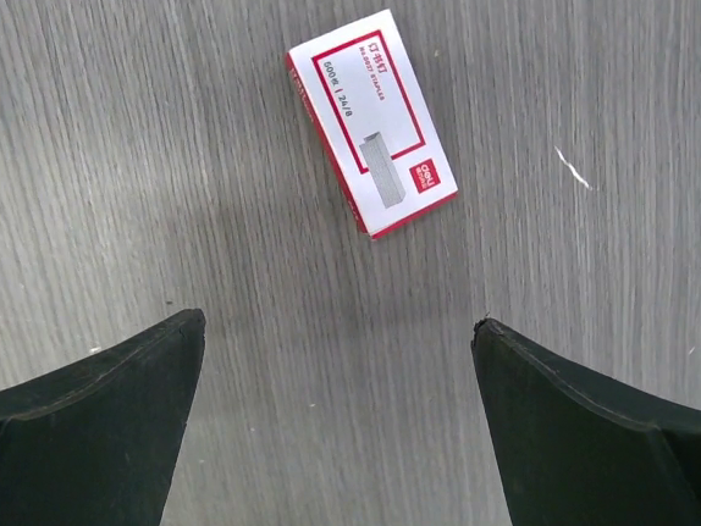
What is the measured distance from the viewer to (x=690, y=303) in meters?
0.23

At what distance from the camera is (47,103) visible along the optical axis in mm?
158

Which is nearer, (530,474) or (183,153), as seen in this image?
(530,474)

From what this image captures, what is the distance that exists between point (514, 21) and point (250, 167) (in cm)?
11.7

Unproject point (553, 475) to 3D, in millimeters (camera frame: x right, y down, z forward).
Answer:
(39, 41, 92)

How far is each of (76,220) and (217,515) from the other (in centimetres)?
13.0

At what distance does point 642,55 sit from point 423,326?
0.479 ft

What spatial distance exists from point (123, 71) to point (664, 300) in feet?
0.81

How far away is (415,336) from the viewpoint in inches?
7.86

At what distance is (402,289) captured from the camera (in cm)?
19.5

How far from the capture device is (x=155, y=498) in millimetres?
114

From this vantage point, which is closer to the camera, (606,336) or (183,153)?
(183,153)

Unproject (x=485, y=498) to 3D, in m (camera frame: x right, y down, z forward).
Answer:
(0.063, 0.110, 0.221)

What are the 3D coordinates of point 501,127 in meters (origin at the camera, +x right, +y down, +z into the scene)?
(0.060, -0.054, 0.192)

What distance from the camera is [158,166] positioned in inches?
6.62

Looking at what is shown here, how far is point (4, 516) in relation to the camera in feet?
0.21

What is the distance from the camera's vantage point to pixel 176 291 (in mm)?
176

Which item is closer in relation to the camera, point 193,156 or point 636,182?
point 193,156

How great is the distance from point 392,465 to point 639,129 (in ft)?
0.59

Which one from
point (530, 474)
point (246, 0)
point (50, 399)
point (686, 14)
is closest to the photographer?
point (50, 399)

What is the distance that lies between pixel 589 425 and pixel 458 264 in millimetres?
122

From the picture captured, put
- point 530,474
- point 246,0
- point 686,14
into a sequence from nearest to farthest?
point 530,474 → point 246,0 → point 686,14

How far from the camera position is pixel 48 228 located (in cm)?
16.4
